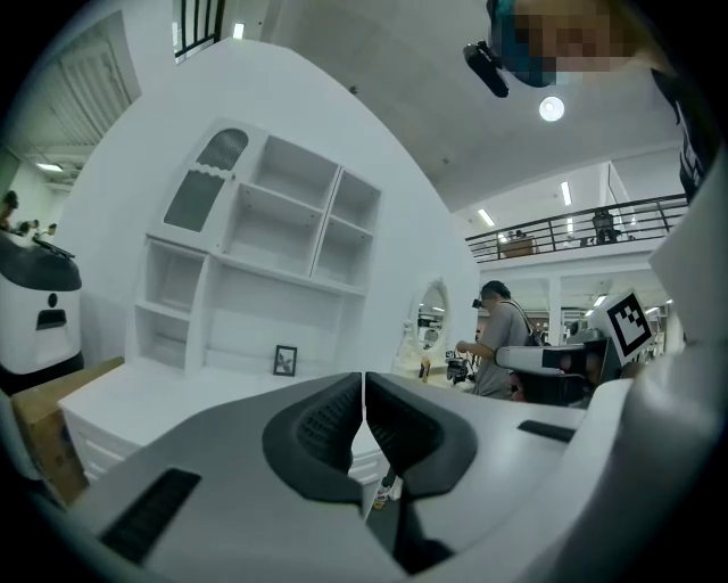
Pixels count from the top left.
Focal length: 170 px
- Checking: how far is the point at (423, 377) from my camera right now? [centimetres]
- Maybe 112.2 centimetres.
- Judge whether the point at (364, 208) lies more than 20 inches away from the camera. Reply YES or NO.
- YES.
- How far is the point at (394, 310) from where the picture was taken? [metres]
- 1.330 metres from the camera.
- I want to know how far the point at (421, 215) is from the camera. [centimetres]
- That's 157.1 centimetres.
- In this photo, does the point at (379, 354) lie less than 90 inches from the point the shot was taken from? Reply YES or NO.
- YES.
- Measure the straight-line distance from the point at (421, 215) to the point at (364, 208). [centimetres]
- Best guess: 71.9 centimetres.
